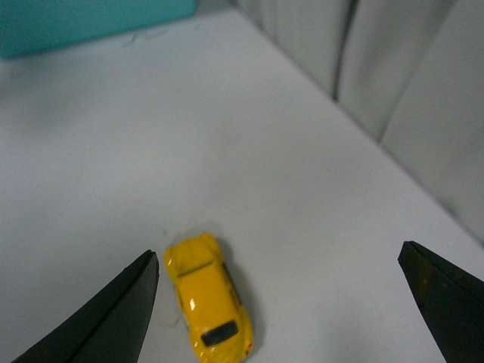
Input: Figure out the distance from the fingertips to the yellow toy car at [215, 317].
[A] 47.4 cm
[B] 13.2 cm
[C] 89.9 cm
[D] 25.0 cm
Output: [B] 13.2 cm
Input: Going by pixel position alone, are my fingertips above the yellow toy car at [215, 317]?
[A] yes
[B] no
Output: [A] yes
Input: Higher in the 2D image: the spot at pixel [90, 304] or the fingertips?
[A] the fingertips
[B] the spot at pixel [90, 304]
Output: [A] the fingertips
